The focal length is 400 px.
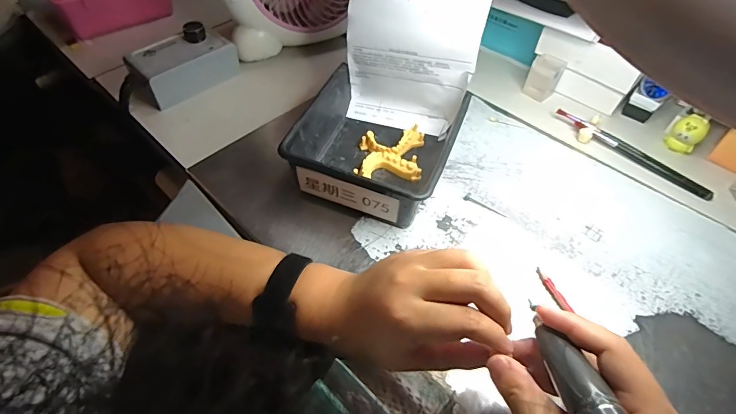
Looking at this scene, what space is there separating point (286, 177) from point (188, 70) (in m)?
0.222

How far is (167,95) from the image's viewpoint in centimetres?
53.6

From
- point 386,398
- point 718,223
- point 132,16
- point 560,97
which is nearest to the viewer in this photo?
point 386,398

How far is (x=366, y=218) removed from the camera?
43.9 centimetres

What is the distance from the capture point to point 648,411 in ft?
0.719

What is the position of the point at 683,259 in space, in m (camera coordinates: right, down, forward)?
(0.316, 0.053, 0.423)

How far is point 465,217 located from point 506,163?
0.347ft

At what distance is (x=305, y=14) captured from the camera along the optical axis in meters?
0.612

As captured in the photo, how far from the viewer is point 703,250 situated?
1.418 feet

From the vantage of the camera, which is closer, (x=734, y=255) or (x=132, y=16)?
(x=734, y=255)

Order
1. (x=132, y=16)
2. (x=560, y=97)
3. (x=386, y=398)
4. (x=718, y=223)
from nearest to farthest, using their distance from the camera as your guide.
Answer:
(x=386, y=398)
(x=718, y=223)
(x=560, y=97)
(x=132, y=16)

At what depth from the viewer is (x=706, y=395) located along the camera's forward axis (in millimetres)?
340

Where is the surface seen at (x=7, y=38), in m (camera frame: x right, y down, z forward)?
(-0.636, -0.297, 0.683)

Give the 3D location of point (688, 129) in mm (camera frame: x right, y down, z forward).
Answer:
(374, -90, 498)

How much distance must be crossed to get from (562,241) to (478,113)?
0.214 meters

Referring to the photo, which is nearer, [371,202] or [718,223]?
[371,202]

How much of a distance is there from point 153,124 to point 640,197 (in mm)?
611

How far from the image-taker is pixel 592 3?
17.9 cm

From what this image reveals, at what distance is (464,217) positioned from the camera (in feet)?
1.460

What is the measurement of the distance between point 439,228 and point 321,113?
188 millimetres

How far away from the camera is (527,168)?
494 mm

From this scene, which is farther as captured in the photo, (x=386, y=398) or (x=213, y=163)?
(x=213, y=163)

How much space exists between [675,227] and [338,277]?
1.237ft
